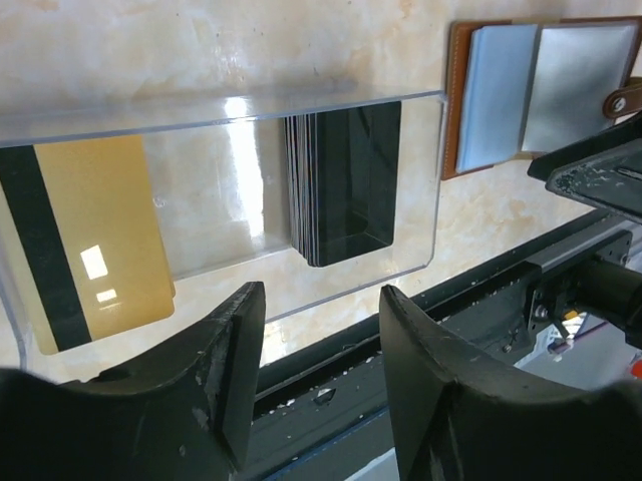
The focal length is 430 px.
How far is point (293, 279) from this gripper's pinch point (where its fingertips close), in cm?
12.7

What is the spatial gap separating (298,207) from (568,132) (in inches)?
8.83

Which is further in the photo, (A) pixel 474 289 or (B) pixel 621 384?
(A) pixel 474 289

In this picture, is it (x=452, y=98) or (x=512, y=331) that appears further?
(x=512, y=331)

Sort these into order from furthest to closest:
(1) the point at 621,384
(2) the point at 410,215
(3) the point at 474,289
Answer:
(3) the point at 474,289 → (2) the point at 410,215 → (1) the point at 621,384

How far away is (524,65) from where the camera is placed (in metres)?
0.309

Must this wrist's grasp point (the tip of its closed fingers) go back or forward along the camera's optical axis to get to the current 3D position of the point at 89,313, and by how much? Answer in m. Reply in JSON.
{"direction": "forward", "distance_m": 0.028}

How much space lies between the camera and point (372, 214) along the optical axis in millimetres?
244

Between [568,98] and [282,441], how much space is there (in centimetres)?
32.8

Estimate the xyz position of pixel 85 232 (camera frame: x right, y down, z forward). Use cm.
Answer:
(-9.1, -0.3, 16.6)

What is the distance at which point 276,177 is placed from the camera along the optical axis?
24.3cm

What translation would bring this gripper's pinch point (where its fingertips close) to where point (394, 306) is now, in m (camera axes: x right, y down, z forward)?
(0.021, -0.001, -0.031)

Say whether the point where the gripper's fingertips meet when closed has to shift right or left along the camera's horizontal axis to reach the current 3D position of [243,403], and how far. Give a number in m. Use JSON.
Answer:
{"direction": "left", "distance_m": 0.019}

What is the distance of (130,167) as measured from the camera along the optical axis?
0.167m

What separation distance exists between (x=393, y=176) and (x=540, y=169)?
5.04 inches

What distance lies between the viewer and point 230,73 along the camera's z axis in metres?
0.208

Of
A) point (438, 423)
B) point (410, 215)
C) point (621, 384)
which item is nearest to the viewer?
point (621, 384)

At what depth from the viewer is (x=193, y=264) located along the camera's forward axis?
0.233m

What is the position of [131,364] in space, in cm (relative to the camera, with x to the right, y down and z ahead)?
(-3.5, 2.3, 8.0)

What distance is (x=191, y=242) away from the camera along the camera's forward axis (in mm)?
228

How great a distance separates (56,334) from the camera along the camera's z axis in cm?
17.3

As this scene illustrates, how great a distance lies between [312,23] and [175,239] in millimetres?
132

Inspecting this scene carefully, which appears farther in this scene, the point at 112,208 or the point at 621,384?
the point at 112,208

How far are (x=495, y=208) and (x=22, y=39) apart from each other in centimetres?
33.8

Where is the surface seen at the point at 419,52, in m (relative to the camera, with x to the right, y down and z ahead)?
(0.061, -0.116, 0.267)

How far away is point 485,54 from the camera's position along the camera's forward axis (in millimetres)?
284

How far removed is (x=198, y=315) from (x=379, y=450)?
9.45 inches
